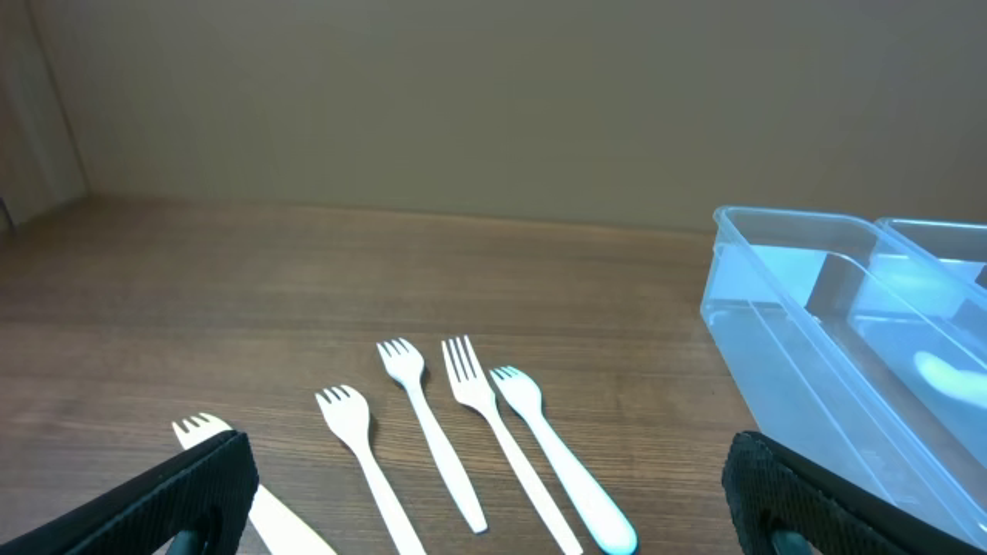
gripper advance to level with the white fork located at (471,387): 21.3 centimetres.
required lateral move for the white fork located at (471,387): Left.
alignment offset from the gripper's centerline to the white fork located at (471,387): Left: 1.6 centimetres, down: 15.2 centimetres.
